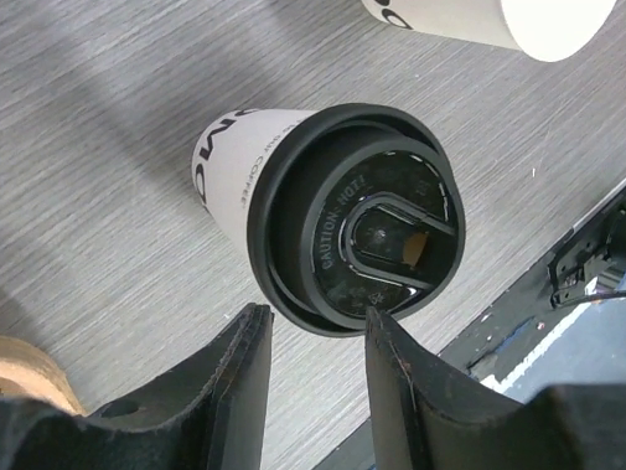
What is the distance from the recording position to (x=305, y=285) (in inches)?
6.33

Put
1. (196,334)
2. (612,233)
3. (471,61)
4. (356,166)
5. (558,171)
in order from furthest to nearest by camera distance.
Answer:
1. (612,233)
2. (558,171)
3. (471,61)
4. (196,334)
5. (356,166)

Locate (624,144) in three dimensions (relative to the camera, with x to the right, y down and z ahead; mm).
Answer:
(309, -90, 474)

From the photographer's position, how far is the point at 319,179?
154mm

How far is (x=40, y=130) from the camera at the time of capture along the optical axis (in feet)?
0.706

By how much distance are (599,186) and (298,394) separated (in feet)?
1.190

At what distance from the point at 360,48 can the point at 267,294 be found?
0.581 feet

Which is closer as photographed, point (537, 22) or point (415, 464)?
point (415, 464)

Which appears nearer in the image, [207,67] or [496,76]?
[207,67]

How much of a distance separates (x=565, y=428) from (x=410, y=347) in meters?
0.071

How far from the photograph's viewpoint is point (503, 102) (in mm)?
363

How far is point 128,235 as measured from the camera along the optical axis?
9.85 inches

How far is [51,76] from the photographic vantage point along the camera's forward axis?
21.1cm

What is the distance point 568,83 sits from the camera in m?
0.396

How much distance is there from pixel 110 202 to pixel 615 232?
0.478 metres

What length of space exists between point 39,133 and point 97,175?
30 mm

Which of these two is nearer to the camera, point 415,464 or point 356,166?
point 415,464

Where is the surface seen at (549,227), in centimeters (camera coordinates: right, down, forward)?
(22.4, -0.7, 45.3)

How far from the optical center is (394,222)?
17.6cm

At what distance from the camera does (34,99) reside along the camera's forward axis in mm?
210

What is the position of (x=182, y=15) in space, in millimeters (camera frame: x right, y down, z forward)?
(-60, -102, 230)

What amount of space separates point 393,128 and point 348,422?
291 mm

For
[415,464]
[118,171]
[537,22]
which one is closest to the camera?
[415,464]
